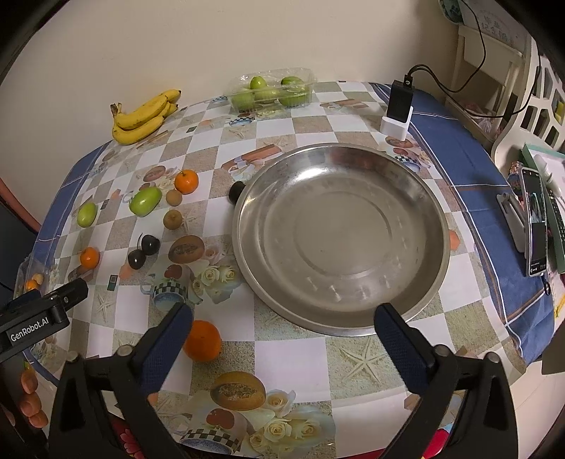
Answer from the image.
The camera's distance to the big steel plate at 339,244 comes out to 23 cm.
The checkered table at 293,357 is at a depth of 18 cm.
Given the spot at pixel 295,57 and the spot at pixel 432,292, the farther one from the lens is the spot at pixel 295,57.
